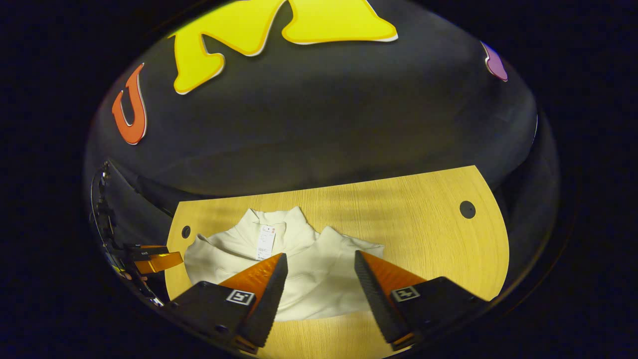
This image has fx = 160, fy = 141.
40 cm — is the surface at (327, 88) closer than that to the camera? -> yes
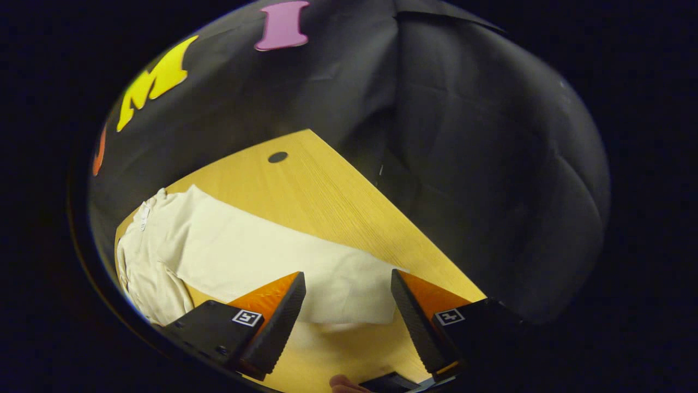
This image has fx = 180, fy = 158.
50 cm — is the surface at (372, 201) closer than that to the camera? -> yes
